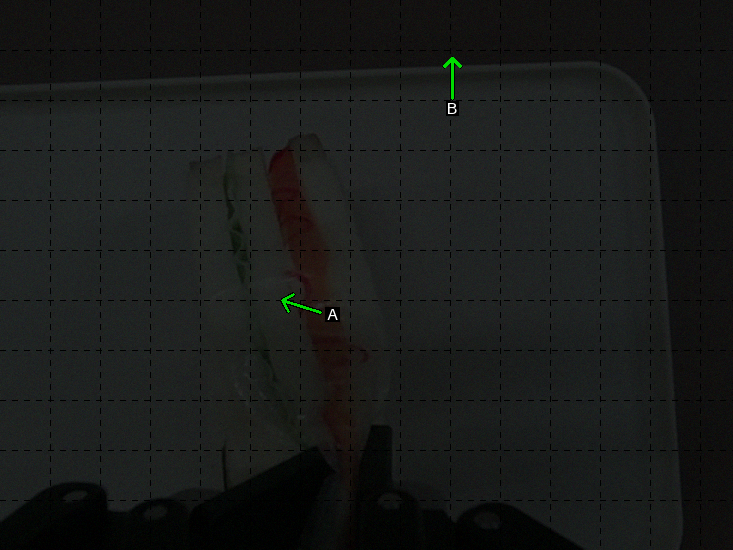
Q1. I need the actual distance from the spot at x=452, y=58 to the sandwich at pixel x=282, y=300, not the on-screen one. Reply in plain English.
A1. Approximately 17.4 cm.

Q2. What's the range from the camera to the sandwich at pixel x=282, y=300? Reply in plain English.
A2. The depth is 16.5 cm.

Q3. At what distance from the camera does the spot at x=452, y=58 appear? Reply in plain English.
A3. Its depth is about 28.1 cm.

